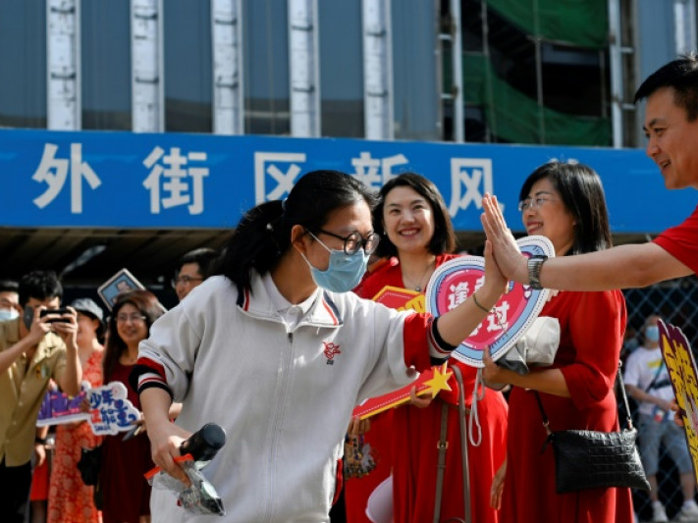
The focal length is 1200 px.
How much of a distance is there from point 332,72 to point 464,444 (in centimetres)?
1148

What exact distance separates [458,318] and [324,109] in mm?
12486

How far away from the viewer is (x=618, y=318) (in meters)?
4.25

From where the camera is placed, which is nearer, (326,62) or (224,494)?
(224,494)

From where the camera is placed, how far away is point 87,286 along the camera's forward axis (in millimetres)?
12768

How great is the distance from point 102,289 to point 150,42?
812 cm

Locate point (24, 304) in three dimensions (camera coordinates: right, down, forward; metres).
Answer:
(-1.83, 0.24, 6.75)

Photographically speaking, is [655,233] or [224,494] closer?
[224,494]

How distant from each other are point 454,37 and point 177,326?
13773 millimetres

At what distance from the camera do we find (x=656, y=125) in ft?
11.1

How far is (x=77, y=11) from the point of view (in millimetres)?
14653

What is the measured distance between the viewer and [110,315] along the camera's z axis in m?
7.02

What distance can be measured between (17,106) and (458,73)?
5.93 m

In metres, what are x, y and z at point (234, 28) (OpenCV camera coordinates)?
(-1.46, -2.96, 15.26)

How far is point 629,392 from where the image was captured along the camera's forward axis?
979cm

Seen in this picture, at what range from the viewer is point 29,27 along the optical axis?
1460cm

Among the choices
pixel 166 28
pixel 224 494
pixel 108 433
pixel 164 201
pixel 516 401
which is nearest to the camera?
pixel 224 494

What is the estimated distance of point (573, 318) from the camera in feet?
13.9

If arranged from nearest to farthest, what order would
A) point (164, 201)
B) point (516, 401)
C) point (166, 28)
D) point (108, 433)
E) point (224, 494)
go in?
point (224, 494) → point (516, 401) → point (108, 433) → point (164, 201) → point (166, 28)

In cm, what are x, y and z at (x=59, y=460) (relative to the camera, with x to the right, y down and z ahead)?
(-176, 121, 731)

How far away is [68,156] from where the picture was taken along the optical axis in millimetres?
8015

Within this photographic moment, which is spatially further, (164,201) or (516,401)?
(164,201)

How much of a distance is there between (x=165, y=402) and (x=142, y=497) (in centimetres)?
388
